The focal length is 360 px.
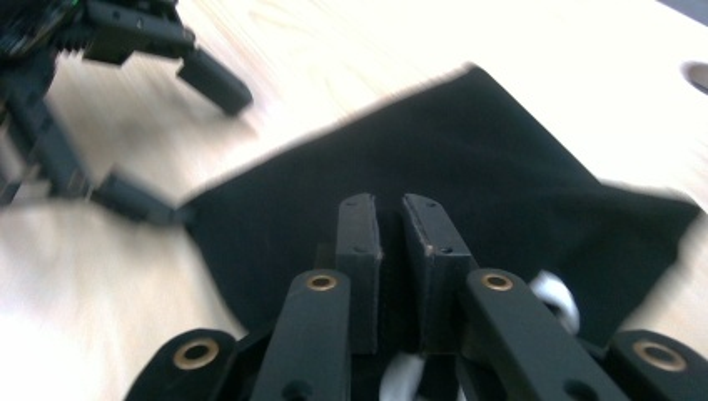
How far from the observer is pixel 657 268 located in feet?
0.635

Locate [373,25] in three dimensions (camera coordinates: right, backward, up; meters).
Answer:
(0.016, -0.288, 0.139)

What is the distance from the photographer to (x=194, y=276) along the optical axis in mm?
173

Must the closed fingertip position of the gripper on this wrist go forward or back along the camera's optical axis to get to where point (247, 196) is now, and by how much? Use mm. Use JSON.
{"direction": "forward", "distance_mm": 80}

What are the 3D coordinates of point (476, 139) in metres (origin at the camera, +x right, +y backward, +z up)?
(0.077, -0.228, 0.038)

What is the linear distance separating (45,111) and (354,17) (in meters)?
0.225

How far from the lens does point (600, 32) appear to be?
1.032 feet

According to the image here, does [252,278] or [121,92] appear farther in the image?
[121,92]

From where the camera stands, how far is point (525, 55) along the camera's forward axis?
0.288 metres

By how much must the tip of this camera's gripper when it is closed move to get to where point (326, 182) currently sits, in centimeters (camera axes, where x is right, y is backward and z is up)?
(-2.4, -8.9, 1.6)

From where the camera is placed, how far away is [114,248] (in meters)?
0.176

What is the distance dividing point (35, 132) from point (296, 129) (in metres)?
0.124

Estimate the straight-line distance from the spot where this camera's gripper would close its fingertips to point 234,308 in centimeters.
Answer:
9.3

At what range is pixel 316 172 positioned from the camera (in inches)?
8.06

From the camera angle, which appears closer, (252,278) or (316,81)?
(252,278)

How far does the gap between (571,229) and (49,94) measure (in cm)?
31.9

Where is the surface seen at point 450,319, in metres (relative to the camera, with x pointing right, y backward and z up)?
(0.021, -0.079, -0.026)

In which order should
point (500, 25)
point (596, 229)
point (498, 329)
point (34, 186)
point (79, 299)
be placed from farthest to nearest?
point (500, 25)
point (596, 229)
point (79, 299)
point (34, 186)
point (498, 329)

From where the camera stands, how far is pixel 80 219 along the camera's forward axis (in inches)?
7.18

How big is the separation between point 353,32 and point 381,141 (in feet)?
0.373

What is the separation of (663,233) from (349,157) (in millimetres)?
182

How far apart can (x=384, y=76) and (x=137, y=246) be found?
18.8cm

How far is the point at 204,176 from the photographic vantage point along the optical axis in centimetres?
20.2

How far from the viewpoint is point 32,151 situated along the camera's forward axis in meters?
0.135

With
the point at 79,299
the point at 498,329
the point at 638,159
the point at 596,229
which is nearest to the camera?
the point at 498,329

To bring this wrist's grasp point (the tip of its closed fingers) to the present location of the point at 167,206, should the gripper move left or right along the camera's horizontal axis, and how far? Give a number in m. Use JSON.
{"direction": "left", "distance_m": 0.093}

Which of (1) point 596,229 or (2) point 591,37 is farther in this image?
(2) point 591,37
